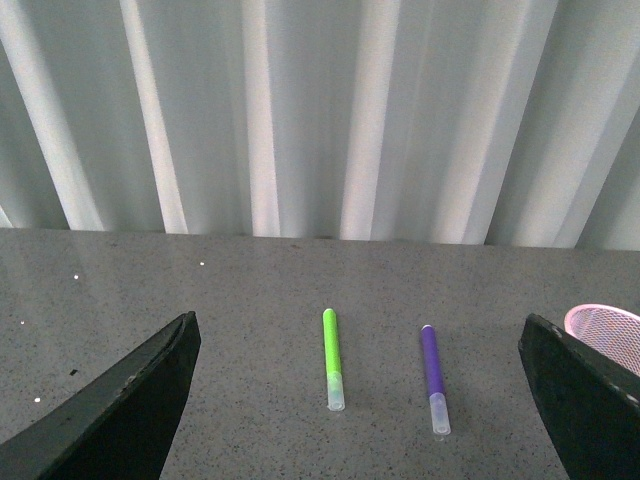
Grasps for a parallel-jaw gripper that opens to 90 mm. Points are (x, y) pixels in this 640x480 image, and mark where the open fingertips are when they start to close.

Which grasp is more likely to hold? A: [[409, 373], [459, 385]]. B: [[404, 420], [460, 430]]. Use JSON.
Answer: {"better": "A", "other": "off_balance"}

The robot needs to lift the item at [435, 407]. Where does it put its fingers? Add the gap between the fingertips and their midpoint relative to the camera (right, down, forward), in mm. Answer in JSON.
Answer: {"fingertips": [[416, 374], [450, 378]], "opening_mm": 36, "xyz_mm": [122, 140, 427]}

